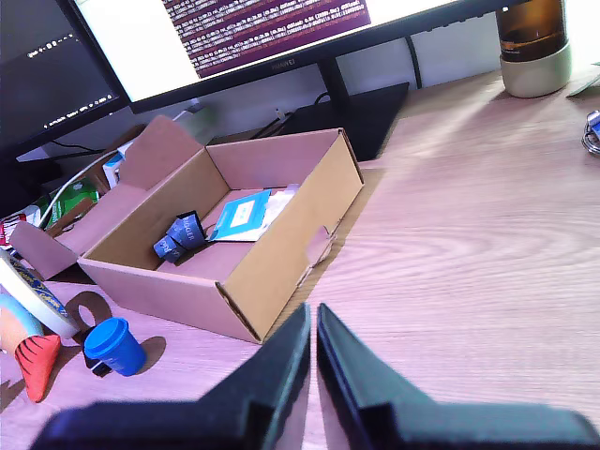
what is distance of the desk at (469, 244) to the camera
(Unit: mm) Roughly 324 mm from the viewpoint.
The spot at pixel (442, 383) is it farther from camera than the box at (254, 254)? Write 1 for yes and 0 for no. 0
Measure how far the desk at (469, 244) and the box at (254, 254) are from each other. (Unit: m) Estimated: 0.162 m.
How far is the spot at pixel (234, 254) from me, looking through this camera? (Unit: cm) I'd estimate 43.7 cm.
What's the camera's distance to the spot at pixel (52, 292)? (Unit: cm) Somewhere near 53.2 cm.
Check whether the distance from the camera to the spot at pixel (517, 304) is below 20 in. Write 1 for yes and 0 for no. 1
